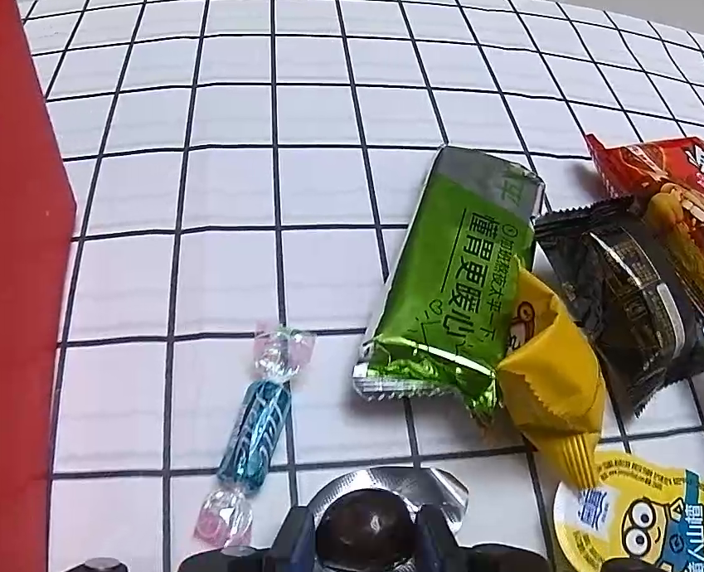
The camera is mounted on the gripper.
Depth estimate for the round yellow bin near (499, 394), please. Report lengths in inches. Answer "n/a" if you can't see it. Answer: n/a
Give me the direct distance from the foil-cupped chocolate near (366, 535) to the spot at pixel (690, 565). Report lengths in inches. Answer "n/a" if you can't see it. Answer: It's about 4.3 inches.
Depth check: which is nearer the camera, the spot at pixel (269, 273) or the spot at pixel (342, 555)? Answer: That would be the spot at pixel (342, 555).
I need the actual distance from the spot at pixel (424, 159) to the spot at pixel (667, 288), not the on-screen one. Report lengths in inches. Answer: roughly 4.6 inches
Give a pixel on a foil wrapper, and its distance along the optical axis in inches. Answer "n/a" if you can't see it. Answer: (404, 486), 6.3 inches
